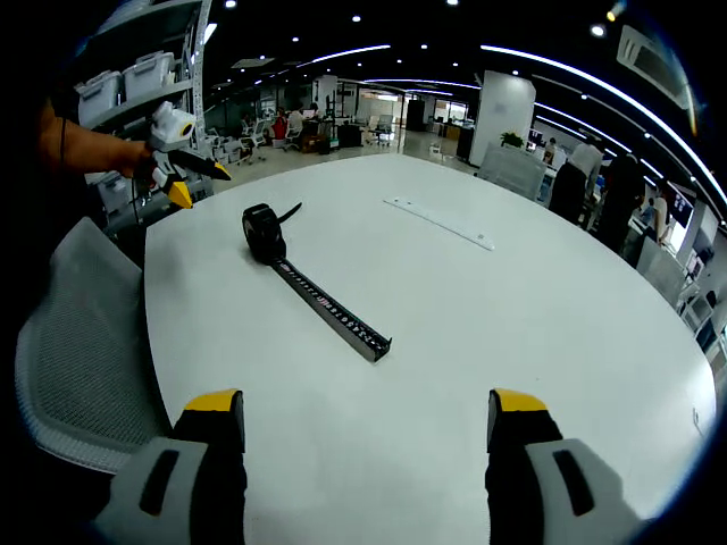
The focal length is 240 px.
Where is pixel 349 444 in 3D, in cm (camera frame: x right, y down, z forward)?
(-1.7, 14.7, 17.8)

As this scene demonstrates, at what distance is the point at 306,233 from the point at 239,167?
14.256 feet

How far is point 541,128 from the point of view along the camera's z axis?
3.906m

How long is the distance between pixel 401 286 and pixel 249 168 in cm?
419.9

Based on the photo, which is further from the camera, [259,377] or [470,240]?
[470,240]

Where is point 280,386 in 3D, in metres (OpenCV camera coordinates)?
(-0.090, 0.109, 0.216)

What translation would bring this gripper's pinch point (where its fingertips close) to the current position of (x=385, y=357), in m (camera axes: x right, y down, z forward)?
(0.015, 0.023, 0.129)

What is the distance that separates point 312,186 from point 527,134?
17.310 ft

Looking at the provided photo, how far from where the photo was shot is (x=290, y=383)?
0.725 feet

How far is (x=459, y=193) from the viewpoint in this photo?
70.8cm

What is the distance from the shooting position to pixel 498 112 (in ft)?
11.733

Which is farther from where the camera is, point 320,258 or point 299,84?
point 299,84

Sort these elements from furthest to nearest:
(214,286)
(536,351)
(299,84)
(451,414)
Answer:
(299,84), (214,286), (536,351), (451,414)

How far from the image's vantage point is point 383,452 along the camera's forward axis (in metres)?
0.173

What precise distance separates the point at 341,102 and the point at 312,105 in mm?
728

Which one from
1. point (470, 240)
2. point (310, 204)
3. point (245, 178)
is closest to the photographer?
point (470, 240)

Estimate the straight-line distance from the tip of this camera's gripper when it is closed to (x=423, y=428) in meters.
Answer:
0.114

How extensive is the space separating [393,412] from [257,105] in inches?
263.64

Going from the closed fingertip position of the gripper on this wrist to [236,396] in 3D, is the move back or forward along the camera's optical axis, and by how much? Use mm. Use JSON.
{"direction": "back", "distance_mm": 32}

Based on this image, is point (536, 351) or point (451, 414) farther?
point (536, 351)

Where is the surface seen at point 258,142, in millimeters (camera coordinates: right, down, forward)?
(-2231, -2808, 3913)

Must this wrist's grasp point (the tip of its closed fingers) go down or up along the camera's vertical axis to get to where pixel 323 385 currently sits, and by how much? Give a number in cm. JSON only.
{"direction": "down", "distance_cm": 4.5}

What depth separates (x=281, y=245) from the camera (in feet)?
1.187

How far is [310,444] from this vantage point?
17.4 centimetres

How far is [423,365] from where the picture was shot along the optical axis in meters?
0.248

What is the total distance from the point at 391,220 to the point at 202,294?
15.48 inches

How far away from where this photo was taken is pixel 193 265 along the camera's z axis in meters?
0.355
